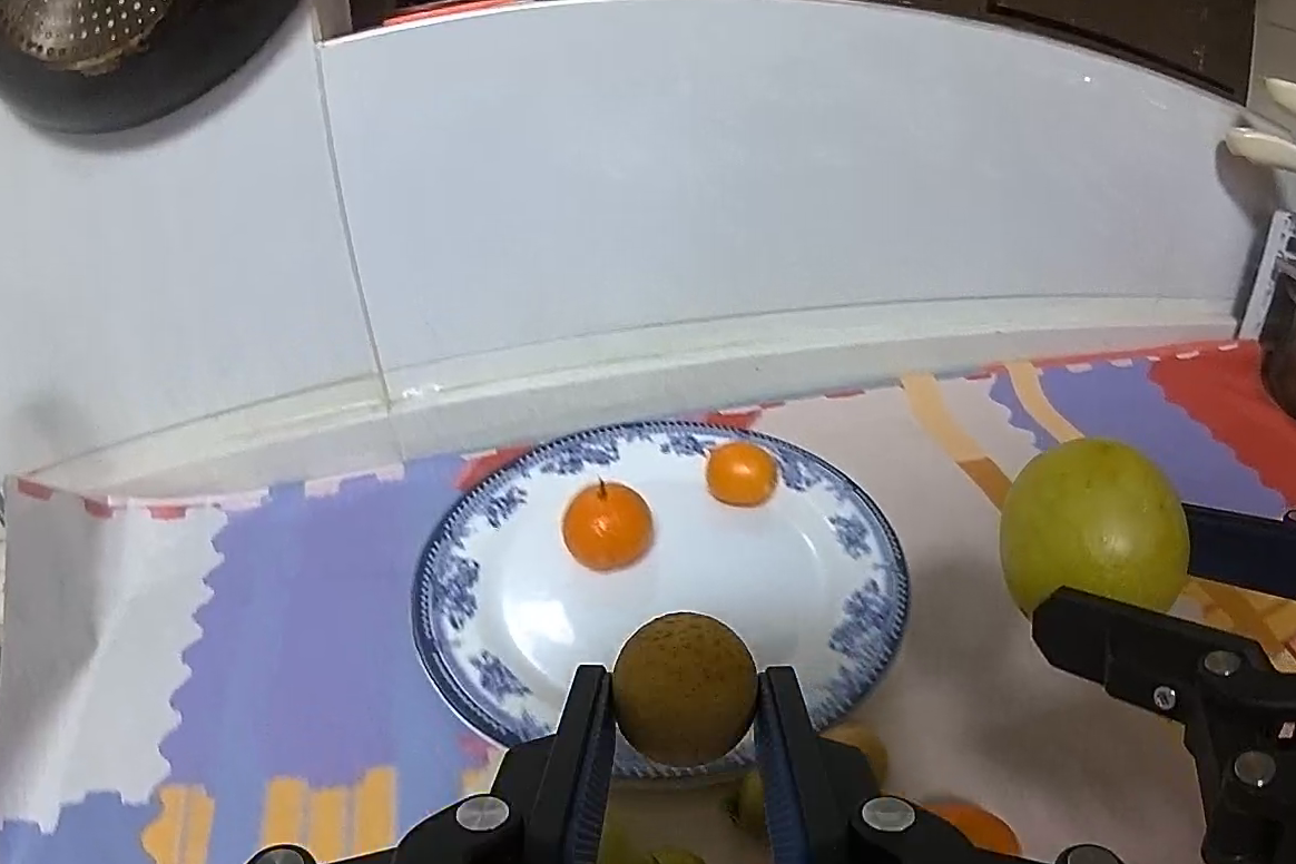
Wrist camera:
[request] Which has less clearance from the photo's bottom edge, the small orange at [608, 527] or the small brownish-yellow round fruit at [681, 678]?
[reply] the small brownish-yellow round fruit
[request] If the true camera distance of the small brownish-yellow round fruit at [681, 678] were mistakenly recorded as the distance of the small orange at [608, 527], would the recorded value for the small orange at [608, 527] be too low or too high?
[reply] too low
